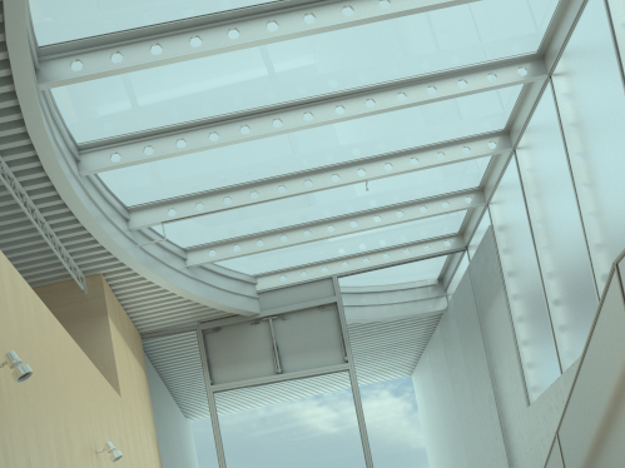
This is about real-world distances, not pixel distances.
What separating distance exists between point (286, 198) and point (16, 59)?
482 centimetres

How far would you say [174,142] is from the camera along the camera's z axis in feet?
34.0

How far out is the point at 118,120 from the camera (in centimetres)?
999

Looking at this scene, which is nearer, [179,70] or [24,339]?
[24,339]

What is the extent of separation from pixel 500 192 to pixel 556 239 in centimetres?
220

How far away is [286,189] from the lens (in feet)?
39.5

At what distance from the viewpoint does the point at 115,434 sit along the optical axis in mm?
10658

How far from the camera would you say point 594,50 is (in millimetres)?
9338

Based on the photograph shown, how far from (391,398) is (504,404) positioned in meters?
1.58

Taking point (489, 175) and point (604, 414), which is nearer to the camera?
point (604, 414)

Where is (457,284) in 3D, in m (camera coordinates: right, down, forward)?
(2.07, 0.72, 15.29)

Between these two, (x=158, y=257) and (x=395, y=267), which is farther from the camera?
(x=395, y=267)

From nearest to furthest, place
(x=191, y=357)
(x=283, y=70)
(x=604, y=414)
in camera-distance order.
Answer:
(x=604, y=414), (x=283, y=70), (x=191, y=357)

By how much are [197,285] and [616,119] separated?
20.8 ft

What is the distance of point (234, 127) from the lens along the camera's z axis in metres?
10.4

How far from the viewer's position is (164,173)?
1127cm

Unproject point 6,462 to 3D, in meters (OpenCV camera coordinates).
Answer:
(-1.77, 1.32, 6.18)

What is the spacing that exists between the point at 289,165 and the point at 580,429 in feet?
22.1

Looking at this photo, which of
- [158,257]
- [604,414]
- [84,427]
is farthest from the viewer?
[158,257]

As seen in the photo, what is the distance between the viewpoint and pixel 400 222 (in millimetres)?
13767

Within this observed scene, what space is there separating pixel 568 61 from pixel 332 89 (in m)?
2.15

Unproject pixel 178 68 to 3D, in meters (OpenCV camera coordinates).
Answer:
(-1.08, -1.30, 9.37)

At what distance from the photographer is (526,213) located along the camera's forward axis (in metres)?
12.0
